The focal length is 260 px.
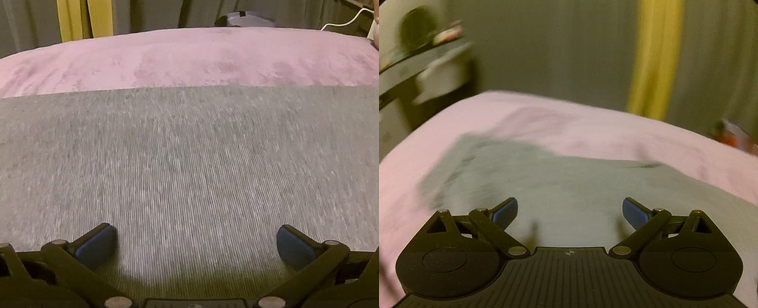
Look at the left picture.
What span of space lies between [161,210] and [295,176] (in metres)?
0.096

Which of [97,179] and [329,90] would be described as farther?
[329,90]

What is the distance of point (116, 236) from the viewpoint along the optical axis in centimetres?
13.5

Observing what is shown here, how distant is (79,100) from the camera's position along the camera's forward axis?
223 millimetres

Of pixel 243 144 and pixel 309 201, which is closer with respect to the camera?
pixel 309 201

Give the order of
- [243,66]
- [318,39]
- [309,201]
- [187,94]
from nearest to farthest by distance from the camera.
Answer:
[309,201], [187,94], [243,66], [318,39]

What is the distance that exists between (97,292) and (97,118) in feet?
0.548

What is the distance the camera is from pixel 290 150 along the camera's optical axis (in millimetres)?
190

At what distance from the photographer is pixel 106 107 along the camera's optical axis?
214 millimetres

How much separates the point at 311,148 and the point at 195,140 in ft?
0.307

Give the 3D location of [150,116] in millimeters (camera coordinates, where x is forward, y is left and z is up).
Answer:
(207, 31, 30)

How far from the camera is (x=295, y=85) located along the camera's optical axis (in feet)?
0.849

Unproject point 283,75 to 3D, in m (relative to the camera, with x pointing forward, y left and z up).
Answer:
(0.273, -0.106, 0.091)

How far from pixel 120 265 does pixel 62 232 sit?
0.138ft

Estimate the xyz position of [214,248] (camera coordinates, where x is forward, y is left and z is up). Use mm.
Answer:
(132, -14, -51)

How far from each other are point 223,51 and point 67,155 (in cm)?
23.0

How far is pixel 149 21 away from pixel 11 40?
0.618 metres

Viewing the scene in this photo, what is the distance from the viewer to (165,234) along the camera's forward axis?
5.43 inches

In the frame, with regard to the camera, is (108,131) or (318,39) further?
(318,39)

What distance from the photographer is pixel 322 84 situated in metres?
0.266

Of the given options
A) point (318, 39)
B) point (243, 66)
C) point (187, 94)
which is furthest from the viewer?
point (318, 39)

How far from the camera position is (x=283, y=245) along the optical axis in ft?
0.402

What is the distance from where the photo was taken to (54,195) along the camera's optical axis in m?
0.152
